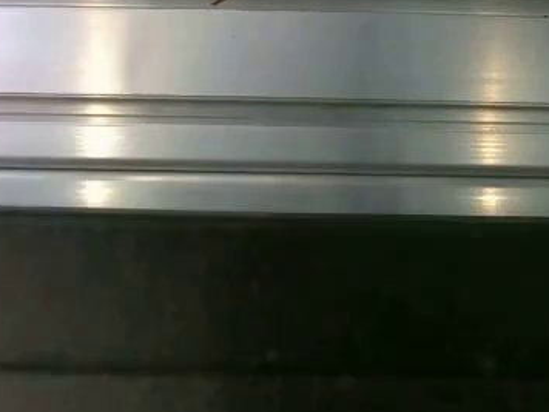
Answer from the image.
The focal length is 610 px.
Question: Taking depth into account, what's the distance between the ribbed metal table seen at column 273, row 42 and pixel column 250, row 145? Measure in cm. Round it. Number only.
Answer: 4

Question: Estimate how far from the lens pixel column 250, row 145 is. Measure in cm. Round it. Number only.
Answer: 20

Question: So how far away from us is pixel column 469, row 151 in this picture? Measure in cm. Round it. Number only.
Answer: 20

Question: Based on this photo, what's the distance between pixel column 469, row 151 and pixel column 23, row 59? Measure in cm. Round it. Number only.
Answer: 15

